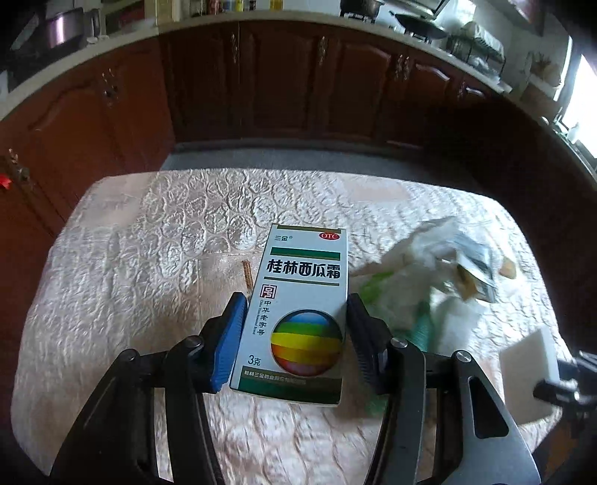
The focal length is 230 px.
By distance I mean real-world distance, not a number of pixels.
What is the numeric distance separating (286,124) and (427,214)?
3.337 feet

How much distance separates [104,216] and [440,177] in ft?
5.66

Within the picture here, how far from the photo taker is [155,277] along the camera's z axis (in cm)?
19.8

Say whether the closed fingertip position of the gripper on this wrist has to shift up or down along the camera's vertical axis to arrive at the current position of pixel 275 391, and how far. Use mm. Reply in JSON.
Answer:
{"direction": "down", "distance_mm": 26}

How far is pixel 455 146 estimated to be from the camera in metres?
1.22

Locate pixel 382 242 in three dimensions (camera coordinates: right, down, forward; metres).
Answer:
(0.101, -0.002, 0.256)

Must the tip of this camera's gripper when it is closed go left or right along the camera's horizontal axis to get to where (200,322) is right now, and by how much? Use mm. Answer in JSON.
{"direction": "left", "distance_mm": 84}

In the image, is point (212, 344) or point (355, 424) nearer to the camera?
point (212, 344)

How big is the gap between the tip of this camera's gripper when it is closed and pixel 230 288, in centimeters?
9.8

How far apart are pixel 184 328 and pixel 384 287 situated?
0.556 feet

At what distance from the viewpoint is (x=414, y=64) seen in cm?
78.5

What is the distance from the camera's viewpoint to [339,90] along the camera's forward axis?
3.089 ft

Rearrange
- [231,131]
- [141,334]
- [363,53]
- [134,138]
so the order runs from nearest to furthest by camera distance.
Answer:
[141,334]
[134,138]
[363,53]
[231,131]

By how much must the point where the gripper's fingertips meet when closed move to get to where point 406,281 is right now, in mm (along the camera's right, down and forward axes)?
(79, -8, 19)

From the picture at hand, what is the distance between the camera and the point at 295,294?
0.362 feet

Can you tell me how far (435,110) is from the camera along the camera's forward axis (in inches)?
39.66

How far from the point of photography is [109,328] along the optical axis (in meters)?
0.16

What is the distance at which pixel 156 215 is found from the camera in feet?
0.79

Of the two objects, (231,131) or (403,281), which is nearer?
(403,281)

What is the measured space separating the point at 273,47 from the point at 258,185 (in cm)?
91.1

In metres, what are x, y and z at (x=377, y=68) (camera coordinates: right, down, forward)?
(0.395, -0.862, 0.829)

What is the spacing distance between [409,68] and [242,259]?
4.120 ft

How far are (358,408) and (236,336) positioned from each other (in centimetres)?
13.9

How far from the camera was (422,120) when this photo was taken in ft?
3.54

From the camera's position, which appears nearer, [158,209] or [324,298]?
[324,298]

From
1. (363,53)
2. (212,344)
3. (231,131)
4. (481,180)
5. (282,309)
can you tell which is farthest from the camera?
(481,180)

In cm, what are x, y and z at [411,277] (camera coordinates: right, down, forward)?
(8.3, 2.4, 15.1)
